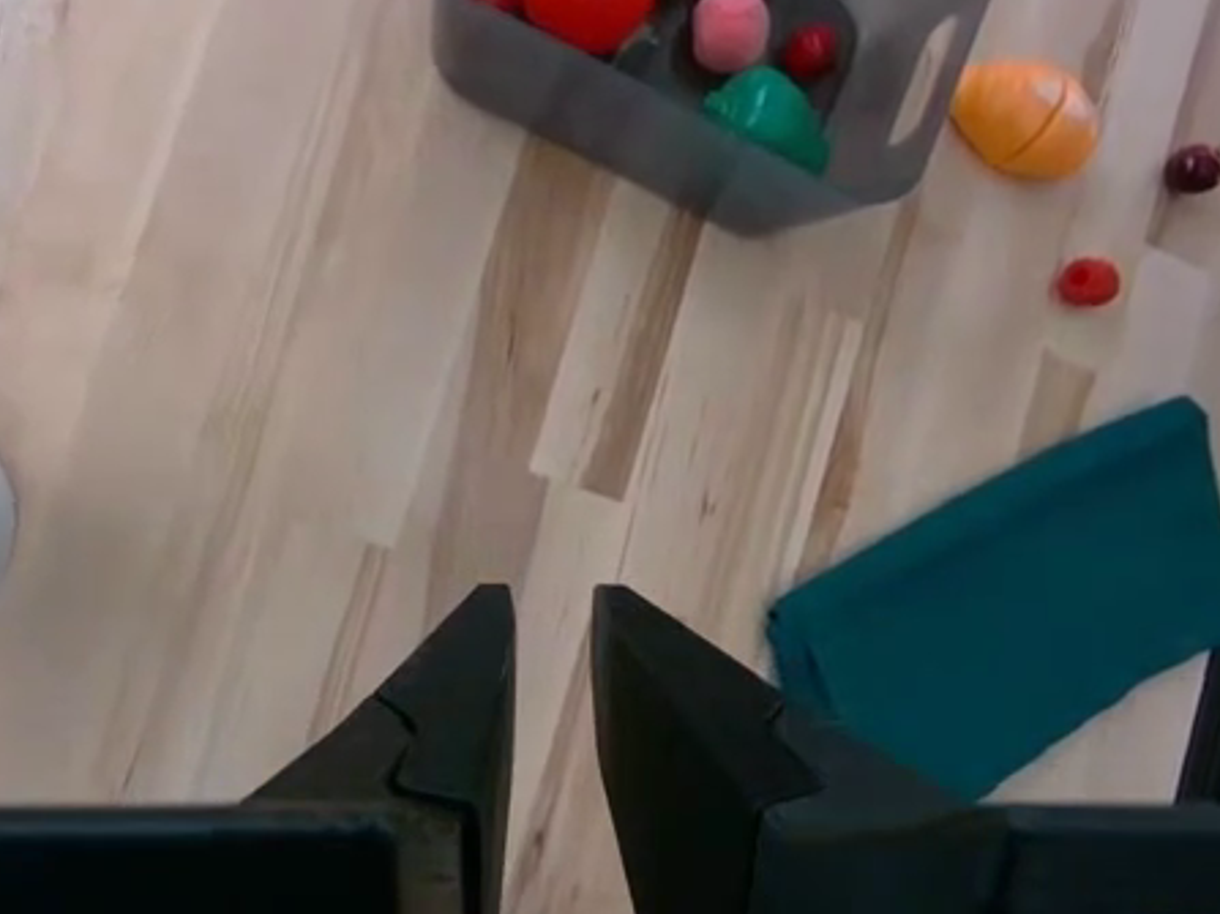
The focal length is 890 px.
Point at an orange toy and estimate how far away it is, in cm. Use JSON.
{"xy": [1022, 105], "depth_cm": 39.3}
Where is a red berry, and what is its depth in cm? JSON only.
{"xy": [1090, 282], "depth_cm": 41.0}
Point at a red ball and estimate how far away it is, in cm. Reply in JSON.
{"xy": [599, 28], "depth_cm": 35.0}
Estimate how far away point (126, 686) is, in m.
0.35
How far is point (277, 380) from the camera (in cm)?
35.9
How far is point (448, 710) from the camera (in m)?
0.07
